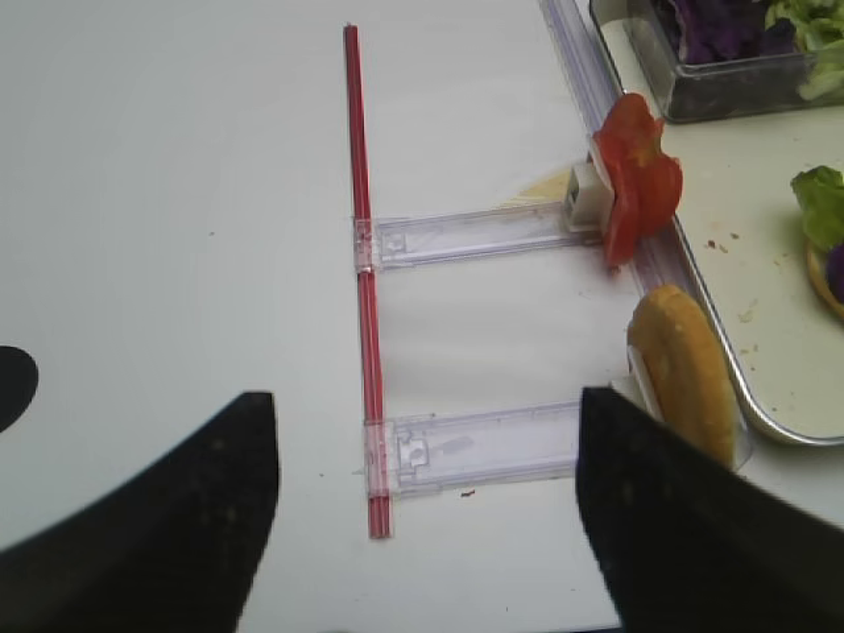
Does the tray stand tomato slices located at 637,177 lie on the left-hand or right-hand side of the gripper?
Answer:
right
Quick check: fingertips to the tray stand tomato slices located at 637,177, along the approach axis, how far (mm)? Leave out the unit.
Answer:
257
